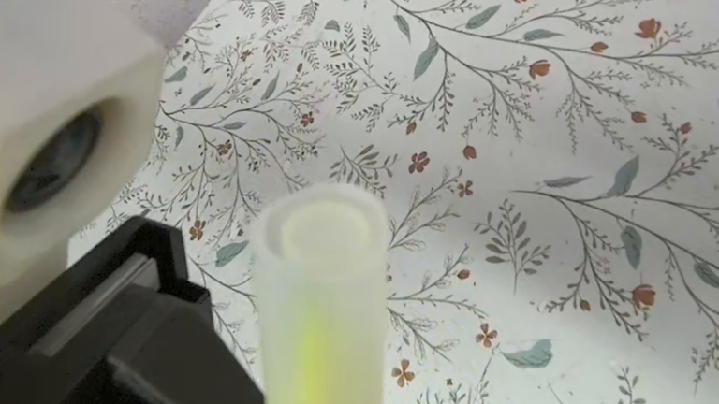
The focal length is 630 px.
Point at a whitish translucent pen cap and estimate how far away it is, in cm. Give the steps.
Pixel: (348, 219)
Endpoints: (261, 337), (384, 337)
Apparent span = 384 − 261 = 123 px
Physical span ≈ 1.5 cm
Depth = focal length × physical span ÷ apparent span = 630 × 1.5 ÷ 123 = 7.7 cm
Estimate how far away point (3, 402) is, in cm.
11.4
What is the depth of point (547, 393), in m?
0.328
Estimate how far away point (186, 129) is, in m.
0.624
